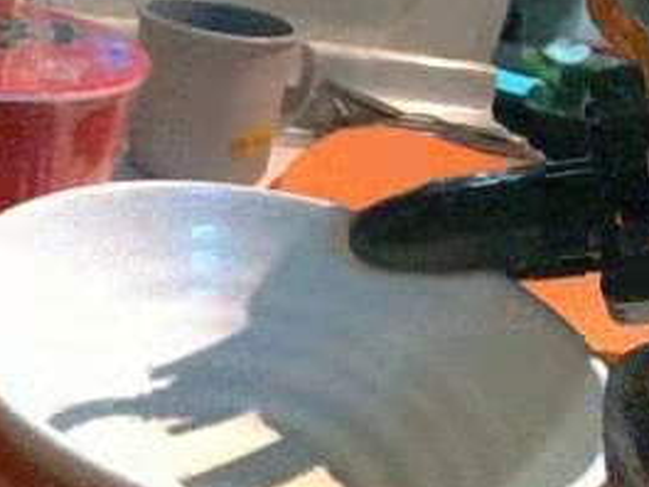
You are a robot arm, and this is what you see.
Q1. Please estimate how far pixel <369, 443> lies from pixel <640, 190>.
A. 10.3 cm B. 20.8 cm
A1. A. 10.3 cm

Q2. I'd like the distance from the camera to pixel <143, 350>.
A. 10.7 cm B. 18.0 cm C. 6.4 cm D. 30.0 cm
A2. D. 30.0 cm

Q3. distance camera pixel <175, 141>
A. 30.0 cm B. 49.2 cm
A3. B. 49.2 cm

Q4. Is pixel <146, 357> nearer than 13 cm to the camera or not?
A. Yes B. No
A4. B. No

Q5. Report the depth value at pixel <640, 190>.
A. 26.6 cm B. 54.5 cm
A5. A. 26.6 cm

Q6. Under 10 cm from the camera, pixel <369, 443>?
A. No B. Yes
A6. A. No

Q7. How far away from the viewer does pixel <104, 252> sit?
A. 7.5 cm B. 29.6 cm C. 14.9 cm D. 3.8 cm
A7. B. 29.6 cm

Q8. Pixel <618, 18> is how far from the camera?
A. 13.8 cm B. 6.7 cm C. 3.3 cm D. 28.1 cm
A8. D. 28.1 cm

